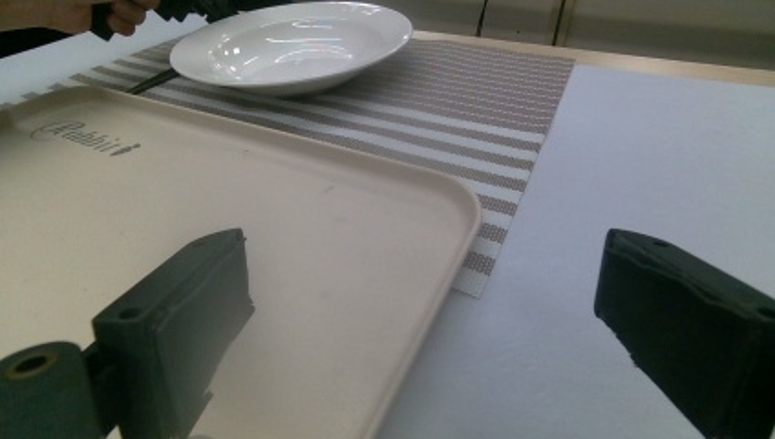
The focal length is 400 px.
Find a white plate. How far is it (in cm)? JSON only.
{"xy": [291, 50], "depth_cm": 40.0}
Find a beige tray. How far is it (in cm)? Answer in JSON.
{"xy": [359, 224], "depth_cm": 21.1}
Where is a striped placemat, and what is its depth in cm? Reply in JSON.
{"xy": [448, 110], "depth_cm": 30.2}
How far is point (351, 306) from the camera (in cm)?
17.4
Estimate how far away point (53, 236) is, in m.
0.217
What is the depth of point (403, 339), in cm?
16.1
